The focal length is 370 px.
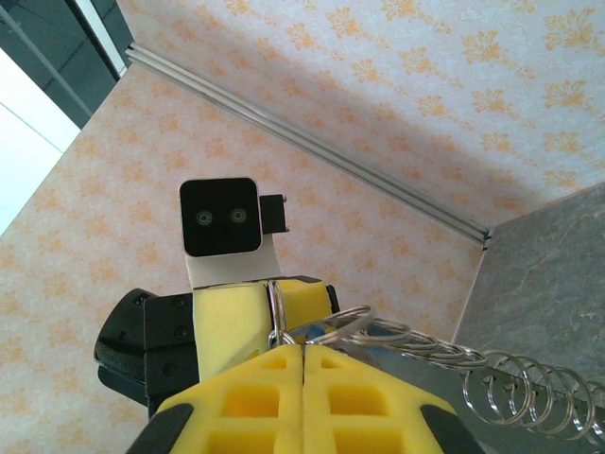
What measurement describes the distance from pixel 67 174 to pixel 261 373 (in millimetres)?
907

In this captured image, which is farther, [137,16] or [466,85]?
[137,16]

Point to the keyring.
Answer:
(416, 352)

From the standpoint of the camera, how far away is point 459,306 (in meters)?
0.85

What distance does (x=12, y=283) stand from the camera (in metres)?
0.74

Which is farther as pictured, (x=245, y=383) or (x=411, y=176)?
(x=411, y=176)

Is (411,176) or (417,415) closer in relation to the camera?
(417,415)

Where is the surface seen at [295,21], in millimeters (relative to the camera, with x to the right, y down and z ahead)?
(-17, -321, 582)

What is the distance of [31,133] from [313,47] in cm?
220.6

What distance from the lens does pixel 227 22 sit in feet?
2.16

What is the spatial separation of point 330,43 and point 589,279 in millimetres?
512

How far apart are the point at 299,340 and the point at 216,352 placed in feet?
0.10

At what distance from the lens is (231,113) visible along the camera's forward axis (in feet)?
2.91

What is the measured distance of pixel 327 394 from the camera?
0.223ft

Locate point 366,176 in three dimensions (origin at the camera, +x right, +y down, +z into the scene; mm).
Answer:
(142, -112, 876)

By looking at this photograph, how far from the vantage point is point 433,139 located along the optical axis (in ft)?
2.24

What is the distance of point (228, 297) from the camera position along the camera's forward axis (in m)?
0.12

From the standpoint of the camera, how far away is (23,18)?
220.2 cm
